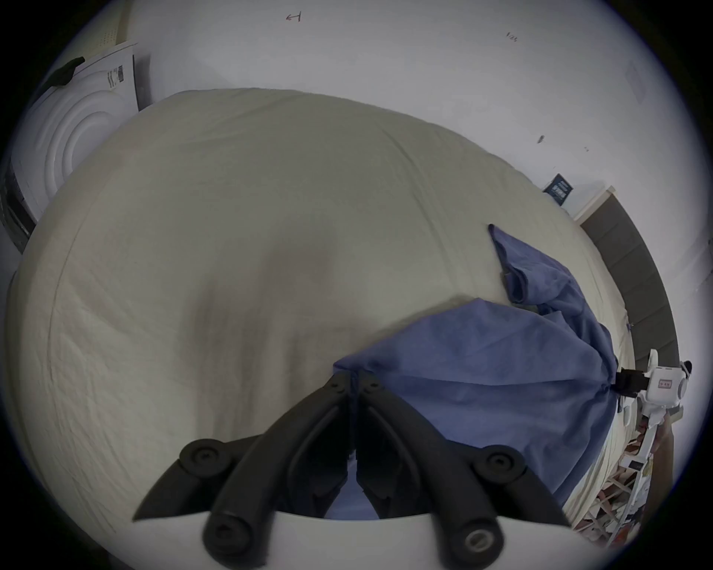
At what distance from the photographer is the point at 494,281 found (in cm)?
20.8

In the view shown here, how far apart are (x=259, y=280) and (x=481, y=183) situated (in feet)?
1.377

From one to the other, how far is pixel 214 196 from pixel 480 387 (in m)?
0.297

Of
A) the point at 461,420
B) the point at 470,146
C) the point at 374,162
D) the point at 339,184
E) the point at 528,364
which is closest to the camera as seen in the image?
the point at 461,420

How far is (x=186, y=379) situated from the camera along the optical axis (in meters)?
0.098

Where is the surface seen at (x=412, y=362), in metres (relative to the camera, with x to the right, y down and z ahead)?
(0.037, 0.052, 0.132)

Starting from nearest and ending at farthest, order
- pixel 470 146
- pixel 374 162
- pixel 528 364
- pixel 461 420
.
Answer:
pixel 461 420 < pixel 528 364 < pixel 374 162 < pixel 470 146

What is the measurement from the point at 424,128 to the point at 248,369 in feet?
2.029

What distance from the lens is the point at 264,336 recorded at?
0.415 ft

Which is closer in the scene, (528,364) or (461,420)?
(461,420)

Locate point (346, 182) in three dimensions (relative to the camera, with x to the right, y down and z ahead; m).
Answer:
(-0.012, -0.116, 0.218)

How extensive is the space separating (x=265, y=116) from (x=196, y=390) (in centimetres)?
41.2

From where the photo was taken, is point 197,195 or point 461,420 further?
point 197,195

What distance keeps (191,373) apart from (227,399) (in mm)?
30

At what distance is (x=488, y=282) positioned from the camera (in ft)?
0.671

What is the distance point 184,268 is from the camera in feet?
0.422

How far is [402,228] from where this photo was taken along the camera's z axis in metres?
0.204

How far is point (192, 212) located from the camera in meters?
0.152

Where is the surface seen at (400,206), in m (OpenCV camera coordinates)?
(0.048, -0.088, 0.220)

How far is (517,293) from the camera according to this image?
0.197 m

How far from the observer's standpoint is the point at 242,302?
5.19 inches

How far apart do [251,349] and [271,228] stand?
0.327ft

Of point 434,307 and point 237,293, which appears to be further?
point 434,307
